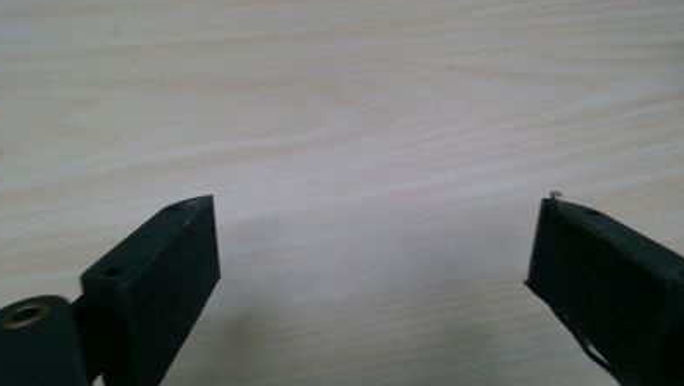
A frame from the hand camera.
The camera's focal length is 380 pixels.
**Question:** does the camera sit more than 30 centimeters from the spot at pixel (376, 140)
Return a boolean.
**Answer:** false

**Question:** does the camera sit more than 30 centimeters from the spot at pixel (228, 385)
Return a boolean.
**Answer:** false

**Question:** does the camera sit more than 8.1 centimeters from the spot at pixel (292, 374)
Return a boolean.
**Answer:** true

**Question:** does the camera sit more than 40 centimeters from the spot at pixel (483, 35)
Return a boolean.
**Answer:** false

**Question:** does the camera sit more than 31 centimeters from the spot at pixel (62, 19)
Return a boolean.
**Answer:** false

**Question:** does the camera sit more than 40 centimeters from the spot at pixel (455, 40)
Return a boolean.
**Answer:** false

